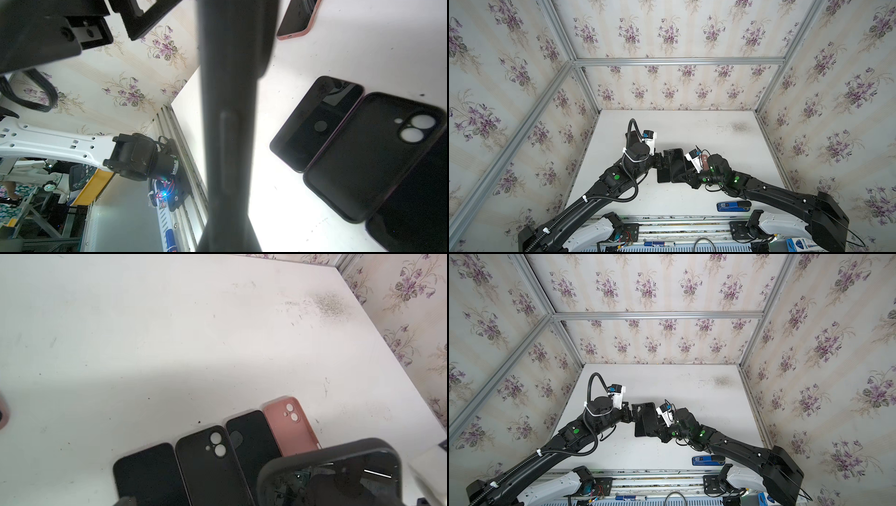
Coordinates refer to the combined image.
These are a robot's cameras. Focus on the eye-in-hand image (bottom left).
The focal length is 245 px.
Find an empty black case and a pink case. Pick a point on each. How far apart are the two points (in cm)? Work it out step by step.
Empty black case: at (215, 495), depth ≈ 32.2 cm
Pink case: at (291, 427), depth ≈ 42.4 cm
Gap in the image plane ≈ 12.9 cm
Depth gap = 42.4 - 32.2 = 10.2 cm
Distance = √(gap in the image plane² + depth gap²) = √(12.9² + 10.2²) = 16.4 cm
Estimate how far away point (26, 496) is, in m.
0.255
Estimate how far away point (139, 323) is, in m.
0.412
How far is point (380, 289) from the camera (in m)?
0.778
